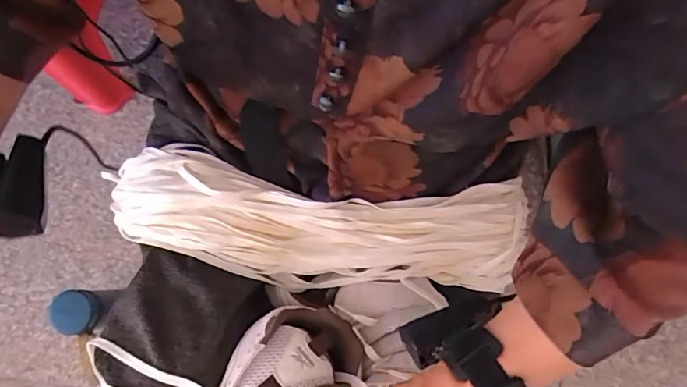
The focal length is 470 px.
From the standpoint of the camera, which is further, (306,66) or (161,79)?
(161,79)

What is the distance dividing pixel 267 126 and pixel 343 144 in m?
0.068

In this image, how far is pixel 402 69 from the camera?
0.906ft

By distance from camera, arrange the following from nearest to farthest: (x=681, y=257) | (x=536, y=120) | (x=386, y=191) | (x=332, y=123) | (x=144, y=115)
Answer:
1. (x=681, y=257)
2. (x=536, y=120)
3. (x=332, y=123)
4. (x=386, y=191)
5. (x=144, y=115)

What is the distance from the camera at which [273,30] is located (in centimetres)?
28.8

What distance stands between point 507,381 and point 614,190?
0.434 feet

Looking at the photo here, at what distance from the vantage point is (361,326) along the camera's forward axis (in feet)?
1.498

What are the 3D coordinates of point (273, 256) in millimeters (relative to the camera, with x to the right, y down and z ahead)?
(-70, 62, 457)

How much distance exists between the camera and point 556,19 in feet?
0.712

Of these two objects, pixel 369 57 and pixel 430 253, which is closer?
pixel 369 57

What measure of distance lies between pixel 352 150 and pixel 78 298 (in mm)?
536

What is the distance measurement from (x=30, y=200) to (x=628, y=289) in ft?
1.235

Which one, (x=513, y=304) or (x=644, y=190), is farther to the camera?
(x=513, y=304)

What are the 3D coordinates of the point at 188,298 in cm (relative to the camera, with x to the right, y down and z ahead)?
(-14.3, 9.7, 42.5)

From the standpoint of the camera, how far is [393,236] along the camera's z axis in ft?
1.574

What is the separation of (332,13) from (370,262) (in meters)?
0.275

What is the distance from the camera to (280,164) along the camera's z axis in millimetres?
423

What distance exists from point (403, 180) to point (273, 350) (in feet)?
0.622

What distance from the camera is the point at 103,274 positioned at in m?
0.869

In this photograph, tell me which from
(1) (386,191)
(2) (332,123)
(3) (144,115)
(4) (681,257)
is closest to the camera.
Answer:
(4) (681,257)

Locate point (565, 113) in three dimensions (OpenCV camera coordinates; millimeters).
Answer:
(129, -46, 288)

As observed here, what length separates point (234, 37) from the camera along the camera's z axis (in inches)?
11.47

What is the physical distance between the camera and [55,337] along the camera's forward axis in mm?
831
